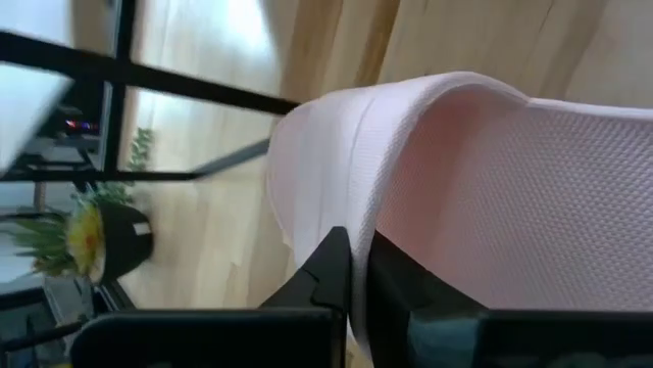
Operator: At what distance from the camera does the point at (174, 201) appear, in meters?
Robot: 0.371 meters.
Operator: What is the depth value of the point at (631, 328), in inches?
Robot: 1.3 inches.
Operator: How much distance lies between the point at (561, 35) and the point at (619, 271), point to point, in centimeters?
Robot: 10.2 centimeters.
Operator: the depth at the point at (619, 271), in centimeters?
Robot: 11.6 centimeters.
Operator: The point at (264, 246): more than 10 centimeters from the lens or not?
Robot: Yes.
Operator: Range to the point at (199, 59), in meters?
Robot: 0.337 meters.
